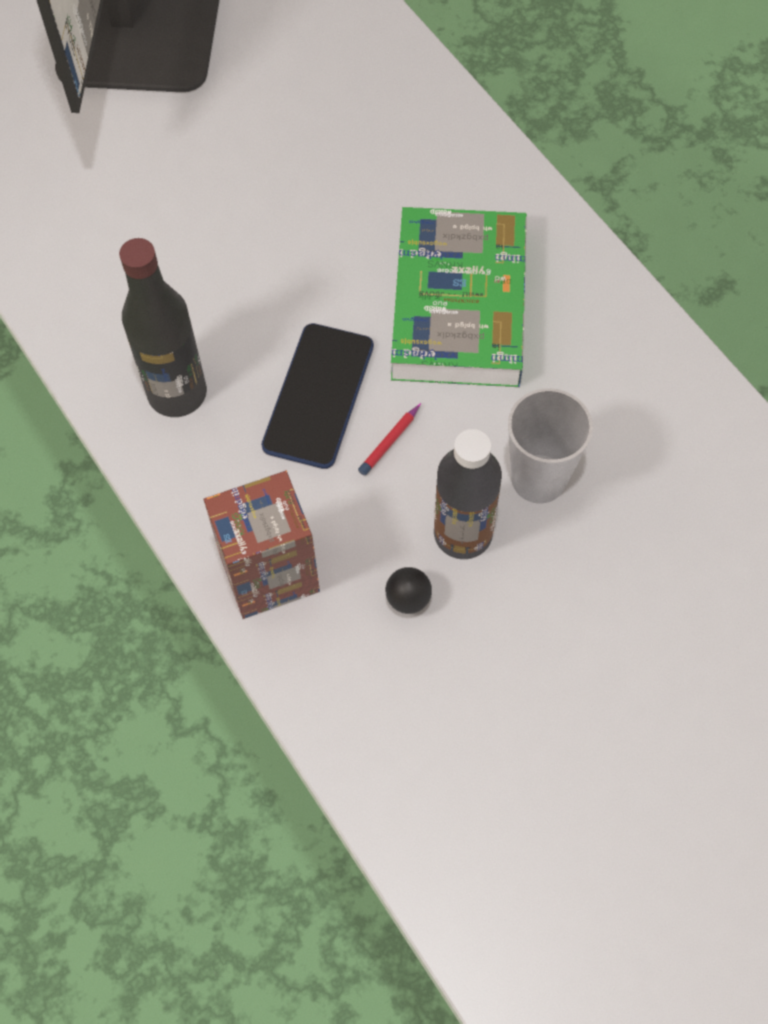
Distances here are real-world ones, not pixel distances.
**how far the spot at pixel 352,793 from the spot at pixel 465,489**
about 0.28 m

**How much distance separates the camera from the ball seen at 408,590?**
about 1.23 m

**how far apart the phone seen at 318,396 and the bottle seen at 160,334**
about 0.19 m

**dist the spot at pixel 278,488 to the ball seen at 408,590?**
about 0.15 m

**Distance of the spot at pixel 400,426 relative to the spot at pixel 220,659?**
about 0.71 m

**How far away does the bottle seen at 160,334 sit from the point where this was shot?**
about 1.22 m

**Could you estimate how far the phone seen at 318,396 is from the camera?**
about 1.35 m

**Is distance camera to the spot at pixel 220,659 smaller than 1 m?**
no

